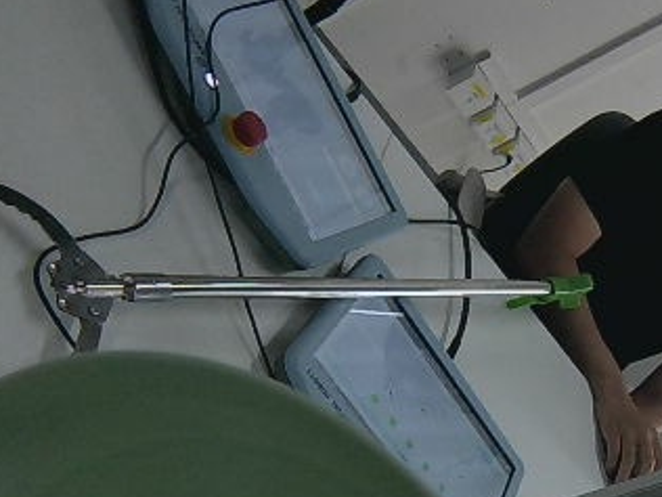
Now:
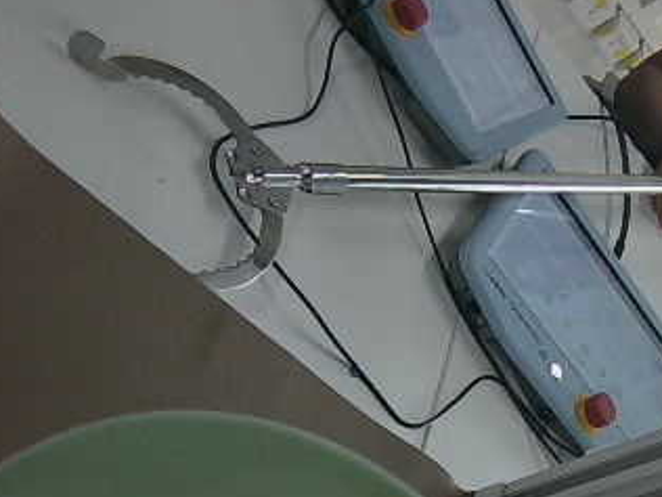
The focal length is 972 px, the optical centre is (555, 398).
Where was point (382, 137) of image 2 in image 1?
[216, 244]
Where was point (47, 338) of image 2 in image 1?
out of view
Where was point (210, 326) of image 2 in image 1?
hidden
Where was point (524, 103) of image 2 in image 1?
[365, 211]
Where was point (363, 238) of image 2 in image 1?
[187, 341]
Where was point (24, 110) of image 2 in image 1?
out of view
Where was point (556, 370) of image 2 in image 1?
hidden
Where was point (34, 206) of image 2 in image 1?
out of view
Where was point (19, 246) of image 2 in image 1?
out of view
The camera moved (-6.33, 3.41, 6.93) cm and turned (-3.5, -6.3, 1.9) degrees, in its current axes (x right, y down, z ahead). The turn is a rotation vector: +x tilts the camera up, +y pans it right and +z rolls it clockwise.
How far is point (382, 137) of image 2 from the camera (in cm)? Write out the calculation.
In image 1: (216, 244)
Lens distortion: small
With the camera's turn undone = (216, 244) rotated by (3.5, 6.3, -1.9) degrees = (323, 198)
Disparity in y = 198 − 137 = 61 px
Pixels from centre = 198 − 398 = -200 px
Depth = (focal length × move down − pixels from centre × move ahead) ÷ disparity = (972 × 3.41 − (-200) × 6.93) ÷ 61 = (3314.52 − (-1386)) ÷ 61 = 4700.52 ÷ 61 = 77.1 cm
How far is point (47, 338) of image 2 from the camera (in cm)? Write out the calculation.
In image 1: out of view, so can't triangulate
Estimated depth ≈ 37.3 cm
